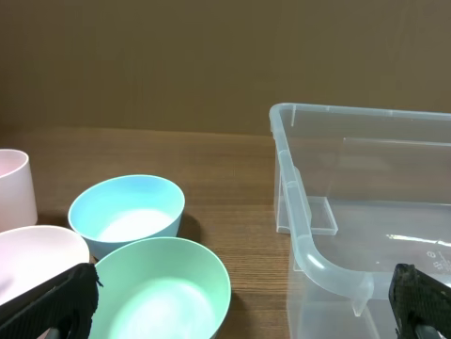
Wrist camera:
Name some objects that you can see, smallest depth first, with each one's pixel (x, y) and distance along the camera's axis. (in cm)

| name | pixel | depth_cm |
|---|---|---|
| green bowl | [164, 287] | 28.6 |
| light blue bowl | [113, 214] | 37.6 |

